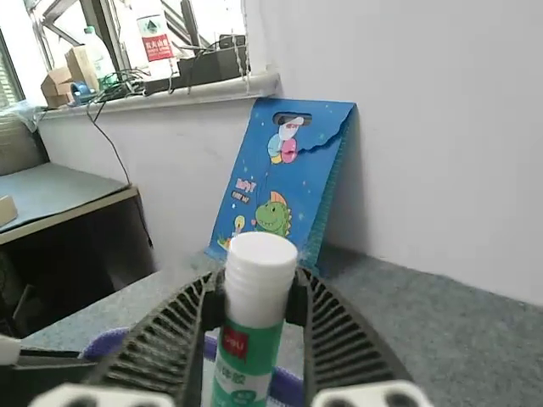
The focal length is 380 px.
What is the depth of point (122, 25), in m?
1.289
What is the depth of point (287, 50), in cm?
53.8
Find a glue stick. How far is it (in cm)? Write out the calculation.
Position in the image: (260, 260)
Edges: (225, 317), (281, 327)
Size in pixels = sqrt((281 - 225)^2 + (327 - 317)^2) = 57 px
True size: about 1.7 cm
Depth = focal length * true size / size in pixels = 380 * 1.7 / 57 = 11.3 cm
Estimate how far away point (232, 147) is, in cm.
71.3
